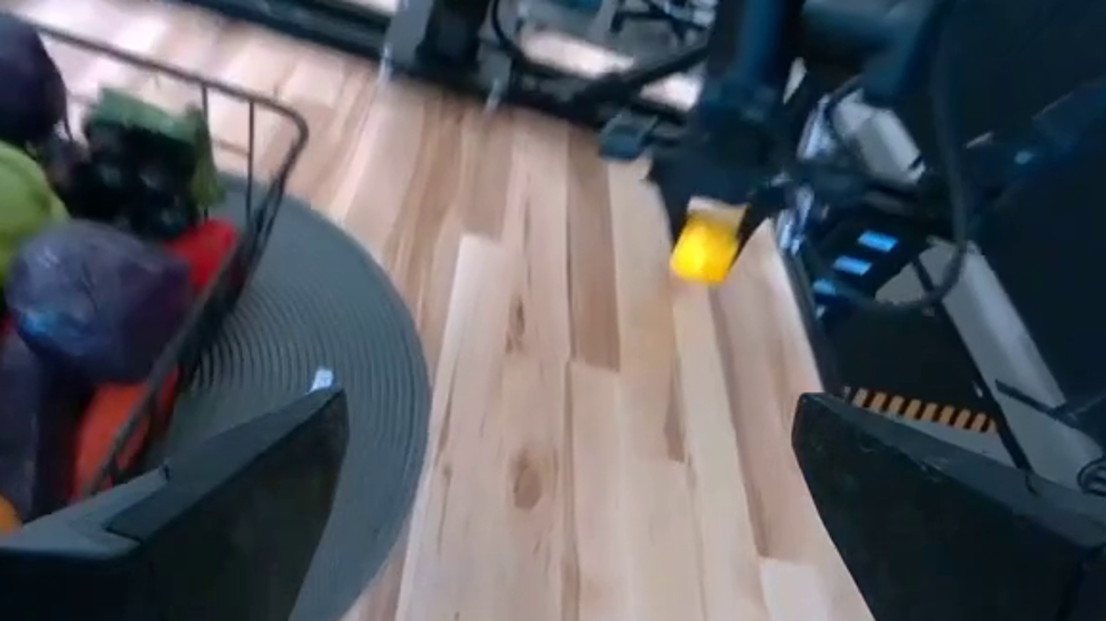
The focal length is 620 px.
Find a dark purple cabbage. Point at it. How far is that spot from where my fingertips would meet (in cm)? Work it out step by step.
Where the fingertips would meet: pixel (585, 422), depth ≈ 11.0 cm
Dark purple cabbage: pixel (98, 286), depth ≈ 22.2 cm
Ahead = object depth − fingertip depth = 22.2 − 11.0 = 11.2 cm
Right of the fingertips ≈ -16.6 cm
Down from the fingertips ≈ -2.9 cm
Distance = √(ahead² + right² + down²) = √(11.2² + (-16.6)² + (-2.9)²) = 20.2 cm
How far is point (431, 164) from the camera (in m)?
0.530
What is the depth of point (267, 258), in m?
0.417
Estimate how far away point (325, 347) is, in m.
0.386
